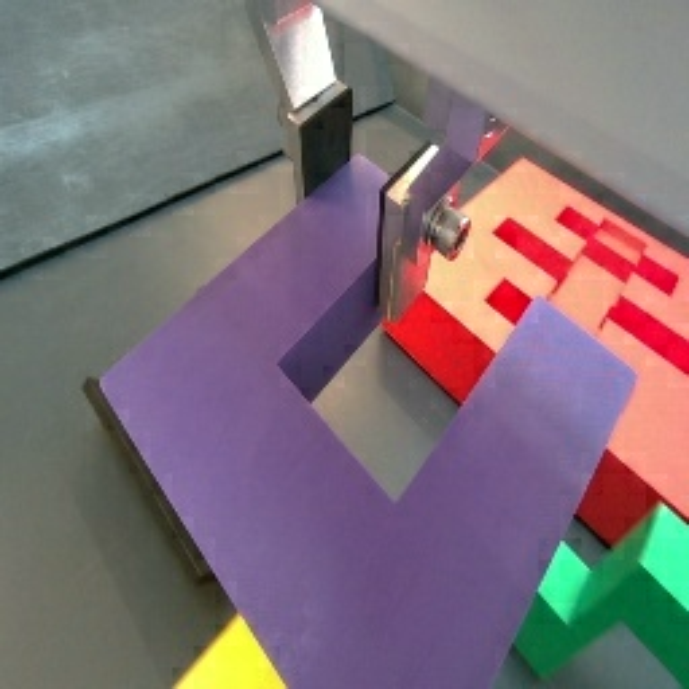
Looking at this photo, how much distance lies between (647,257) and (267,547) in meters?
0.418

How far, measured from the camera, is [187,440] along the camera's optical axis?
0.107 meters

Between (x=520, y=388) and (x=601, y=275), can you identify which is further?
(x=601, y=275)

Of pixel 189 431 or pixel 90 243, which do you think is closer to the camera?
pixel 189 431

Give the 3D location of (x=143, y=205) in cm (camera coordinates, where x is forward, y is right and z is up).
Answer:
(39.2, -18.1, 9.7)

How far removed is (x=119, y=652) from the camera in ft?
0.687

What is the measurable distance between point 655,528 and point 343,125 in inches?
6.84

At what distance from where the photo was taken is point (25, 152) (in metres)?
0.342

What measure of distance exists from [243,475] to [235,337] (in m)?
0.032

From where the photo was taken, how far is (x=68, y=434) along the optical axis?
0.269 m

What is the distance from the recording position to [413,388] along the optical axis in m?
0.327

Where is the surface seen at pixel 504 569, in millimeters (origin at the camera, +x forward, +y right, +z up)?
(93, 38, -38)

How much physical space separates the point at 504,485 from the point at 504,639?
0.025 metres

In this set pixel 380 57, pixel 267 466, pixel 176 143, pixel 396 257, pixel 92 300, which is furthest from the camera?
pixel 380 57

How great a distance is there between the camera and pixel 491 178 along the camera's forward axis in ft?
1.724

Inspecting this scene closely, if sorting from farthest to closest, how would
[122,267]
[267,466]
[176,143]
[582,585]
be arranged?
1. [176,143]
2. [122,267]
3. [582,585]
4. [267,466]

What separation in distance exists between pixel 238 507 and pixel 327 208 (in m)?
0.082

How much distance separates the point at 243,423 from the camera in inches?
4.31

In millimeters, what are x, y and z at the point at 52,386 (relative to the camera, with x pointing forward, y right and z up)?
(286, -196, -22)

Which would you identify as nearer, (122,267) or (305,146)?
(305,146)

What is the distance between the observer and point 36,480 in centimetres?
25.0

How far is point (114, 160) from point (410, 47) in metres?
0.381

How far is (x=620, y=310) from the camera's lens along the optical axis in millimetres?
341
